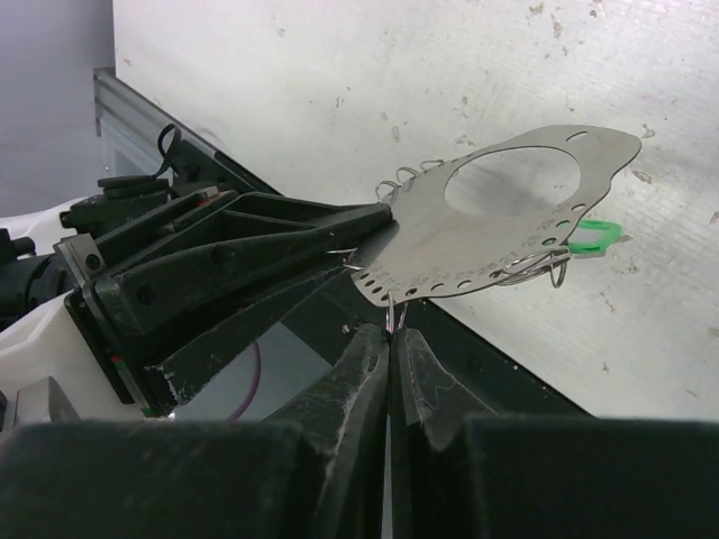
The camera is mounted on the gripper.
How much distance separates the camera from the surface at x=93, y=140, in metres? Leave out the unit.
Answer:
0.694
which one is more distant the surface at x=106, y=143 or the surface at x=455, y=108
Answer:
surface at x=106, y=143
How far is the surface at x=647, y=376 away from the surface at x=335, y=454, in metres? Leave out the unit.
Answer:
0.310
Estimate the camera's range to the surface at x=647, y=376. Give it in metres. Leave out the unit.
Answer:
0.289
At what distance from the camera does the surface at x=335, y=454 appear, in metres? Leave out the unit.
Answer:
0.043
